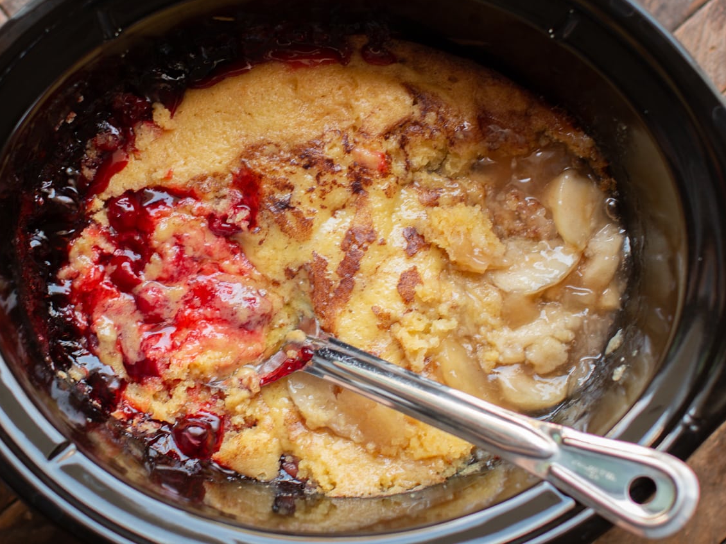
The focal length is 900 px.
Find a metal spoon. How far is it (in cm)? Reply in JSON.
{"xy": [521, 439], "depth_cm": 30.6}
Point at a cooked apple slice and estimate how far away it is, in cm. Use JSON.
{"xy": [535, 265], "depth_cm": 38.2}
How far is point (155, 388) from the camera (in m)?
0.379
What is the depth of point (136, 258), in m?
0.380
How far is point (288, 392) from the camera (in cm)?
38.3
